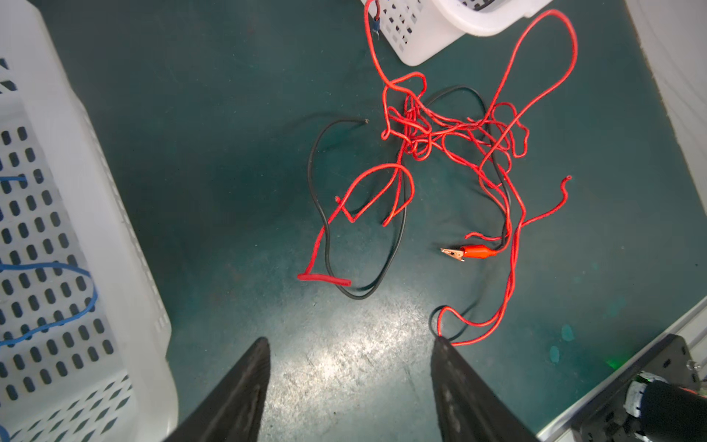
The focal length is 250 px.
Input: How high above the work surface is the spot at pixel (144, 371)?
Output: Its height is 10.5 cm.
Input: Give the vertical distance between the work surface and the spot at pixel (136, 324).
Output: It's 10.4 cm up.
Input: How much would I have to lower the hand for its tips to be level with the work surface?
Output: I'd estimate 13.3 cm.
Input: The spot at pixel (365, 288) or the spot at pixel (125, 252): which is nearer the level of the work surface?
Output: It's the spot at pixel (365, 288).
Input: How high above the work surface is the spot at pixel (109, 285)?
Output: Its height is 10.5 cm.
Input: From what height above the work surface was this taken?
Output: It's 22.9 cm up.
